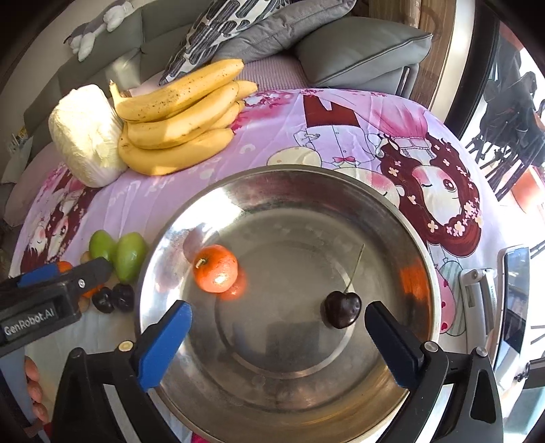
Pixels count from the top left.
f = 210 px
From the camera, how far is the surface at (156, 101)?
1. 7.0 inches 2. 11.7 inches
1
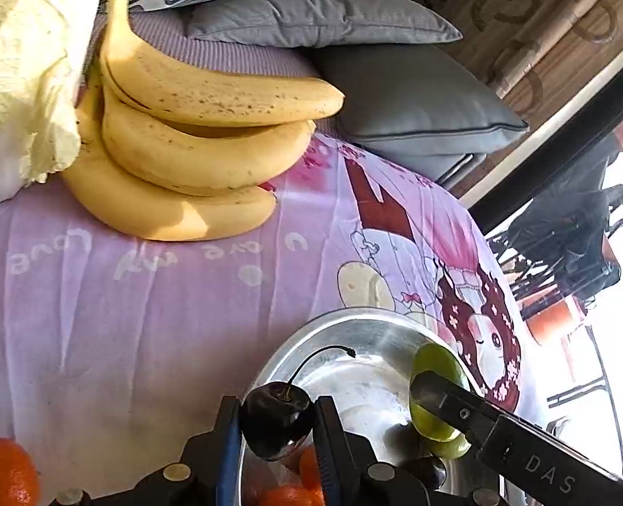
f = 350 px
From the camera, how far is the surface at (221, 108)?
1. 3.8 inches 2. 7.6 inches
2
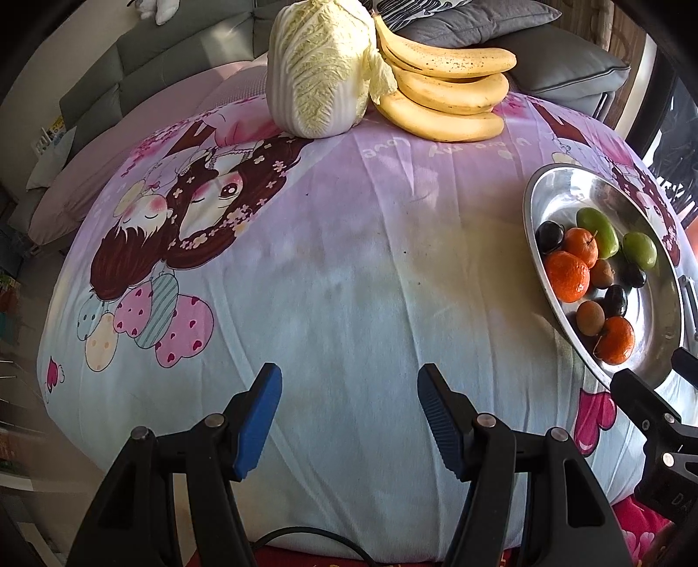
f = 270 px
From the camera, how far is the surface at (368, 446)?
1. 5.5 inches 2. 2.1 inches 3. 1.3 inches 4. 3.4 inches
1
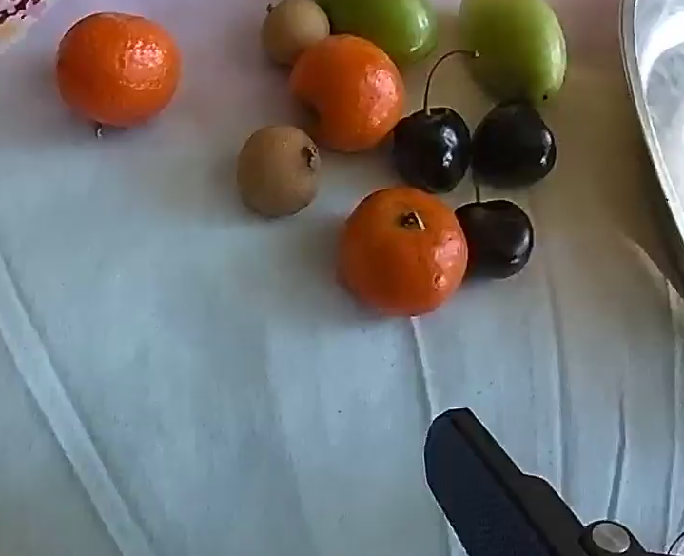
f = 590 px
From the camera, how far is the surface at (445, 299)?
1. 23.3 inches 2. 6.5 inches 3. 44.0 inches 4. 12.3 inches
2
